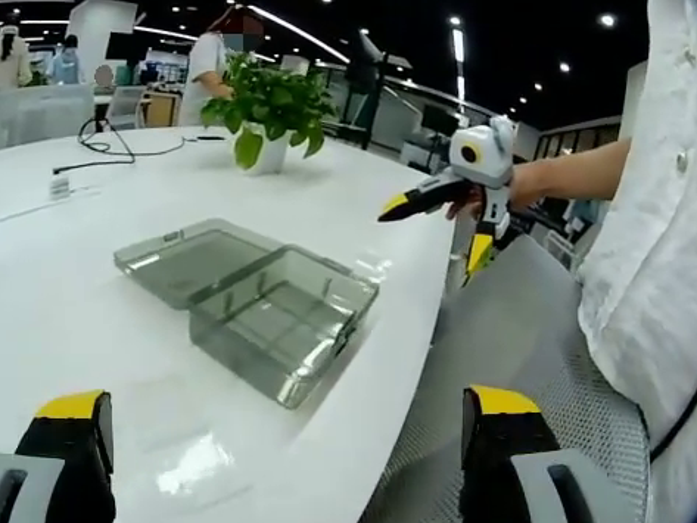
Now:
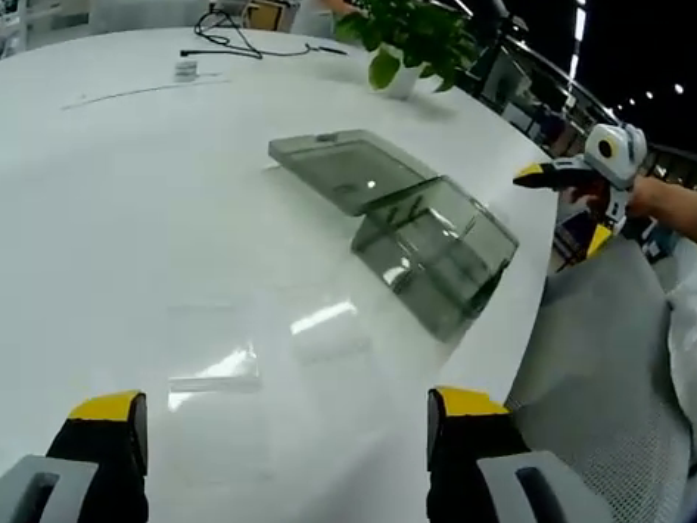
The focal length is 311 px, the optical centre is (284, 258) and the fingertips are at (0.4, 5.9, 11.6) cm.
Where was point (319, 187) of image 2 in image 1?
[155, 289]
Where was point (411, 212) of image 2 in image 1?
[260, 290]
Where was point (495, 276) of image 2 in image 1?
[340, 333]
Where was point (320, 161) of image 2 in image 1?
[163, 261]
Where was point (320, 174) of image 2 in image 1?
[157, 276]
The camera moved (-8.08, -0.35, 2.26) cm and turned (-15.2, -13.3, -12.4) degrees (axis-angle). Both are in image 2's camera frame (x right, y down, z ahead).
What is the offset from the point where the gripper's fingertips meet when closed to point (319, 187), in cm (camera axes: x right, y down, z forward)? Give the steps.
Match in image 1: (155, 289)
Lens distortion: too large to triangulate
Depth ≈ 25.7 cm
Right of the camera = (x - centre x) * depth / focal length = (319 - 284) * 25.7 / 311 = 2.9 cm
Down from the camera = (y - centre y) * depth / focal length = (187 - 258) * 25.7 / 311 = -5.9 cm
From the fingertips = (right, down, depth) - fingertips = (2.9, -5.9, 25.7) - (0.4, 5.9, 11.6) = (2.5, -11.8, 14.1) cm
Would the fingertips close on that exact spot? no
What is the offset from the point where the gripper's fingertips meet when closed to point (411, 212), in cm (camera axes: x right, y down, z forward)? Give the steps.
Match in image 1: (260, 290)
Lens distortion: too large to triangulate
Depth ≈ 30.9 cm
Right of the camera ≈ 13.6 cm
Down from the camera ≈ -4.8 cm
From the fingertips = (right, down, depth) - fingertips = (13.6, -4.8, 30.9) - (0.4, 5.9, 11.6) = (13.2, -10.7, 19.3) cm
Would the fingertips close on that exact spot? no
